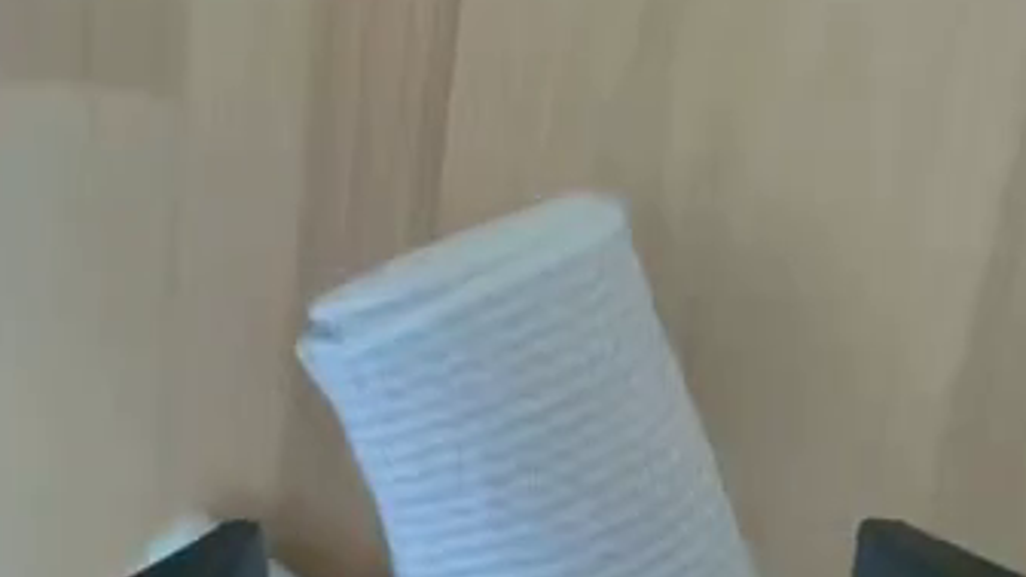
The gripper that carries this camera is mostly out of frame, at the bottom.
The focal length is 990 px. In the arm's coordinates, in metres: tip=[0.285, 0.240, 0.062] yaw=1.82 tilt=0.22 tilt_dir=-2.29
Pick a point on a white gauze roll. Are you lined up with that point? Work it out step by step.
White gauze roll: pixel (487, 358)
Where the gripper would land: (591, 502)
Error right in the image ≈ -0.013 m
Error up in the image ≈ 0.020 m
Image right, in the arm's axes = (cos(yaw), sin(yaw)) = (cos(1.82), sin(1.82)) = (-0.247, 0.969)
Image up, in the arm's axes = (-sin(yaw), cos(yaw)) = (-0.969, -0.247)
Move = error right · image right + error up · image up = -0.013 · (-0.247, 0.969) + 0.020 · (-0.969, -0.247) = (-0.016, -0.018) m
Target = tip + move = (0.285, 0.240) + (-0.016, -0.018) = (0.269, 0.222) m
Distance to move = √((-0.016)² + (-0.018)²) = 0.024 m
Lined up (within 0.02 m)? 0.024 ≥ 0.02, so no
